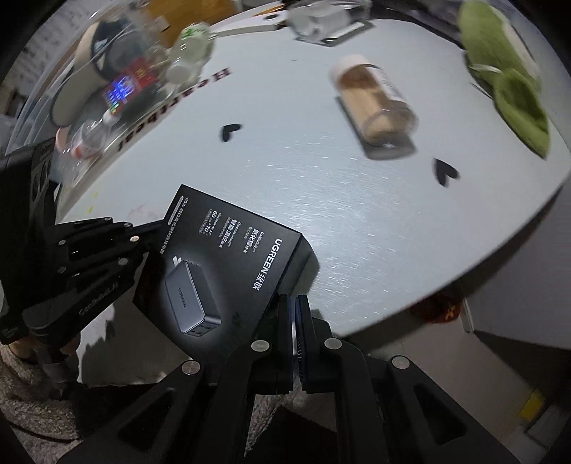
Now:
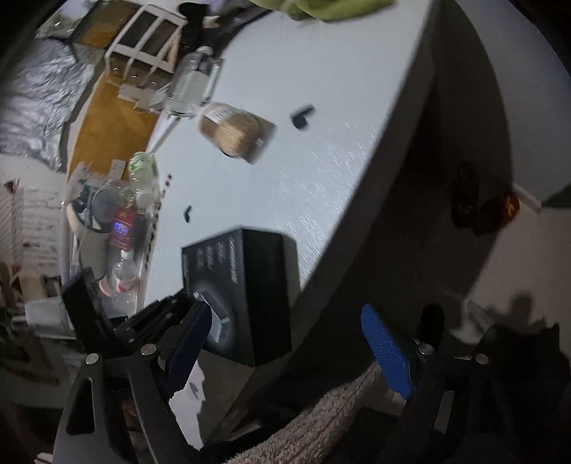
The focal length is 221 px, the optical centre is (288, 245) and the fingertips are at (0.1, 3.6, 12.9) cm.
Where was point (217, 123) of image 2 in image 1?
[384, 94]
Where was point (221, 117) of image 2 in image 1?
[393, 94]
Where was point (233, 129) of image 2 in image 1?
[389, 115]
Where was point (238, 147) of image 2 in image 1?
[375, 135]
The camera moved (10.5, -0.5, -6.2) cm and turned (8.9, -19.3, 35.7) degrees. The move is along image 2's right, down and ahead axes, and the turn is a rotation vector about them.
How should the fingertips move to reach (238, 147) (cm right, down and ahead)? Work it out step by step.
In image 1: (375, 135)
Lens distortion: large, but it mostly cancels out here
With the camera's turn undone = (375, 135) rotated by (-8.9, 19.3, -35.7) degrees = (377, 108)
Disparity in x = 377 - 238 = 139 px
Pixels from centre = 377 - 288 = 89 px
Depth = (focal length * move right - pixels from centre * move ahead) / disparity = (221 * 10.5 - 89 * (-6.2)) / 139 = (2320.5 - (-551.8)) / 139 = 2872.3 / 139 = 20.7 cm
Right of the camera ~ -5.1 cm
Down from the camera ~ -10.0 cm
Offset = (right, down, depth) - fingertips = (-5.1, -10.0, 20.7) - (0.1, 3.6, 12.9) = (-5.2, -13.6, 7.8) cm
Between the fingers? no
